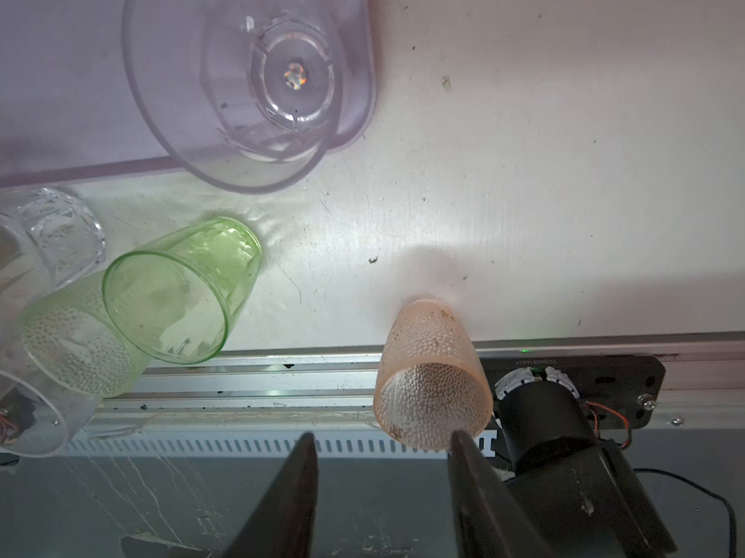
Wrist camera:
[request] Where is the lilac tray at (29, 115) left-right relative to the gripper fingers, and how far? Measure in inches. Tell me briefly.
[reply] From here, 9.2in left.
[request] How far must the jaws travel forward to reach the level of the lilac tray? Measure in inches. Tell me briefly.
[reply] Still 7.3in.
[request] Vertically, in the gripper's view, how far is the lilac tray from the jaws' center line? Measure in inches. Tell me briefly.
[reply] I'd say 2.6in up.
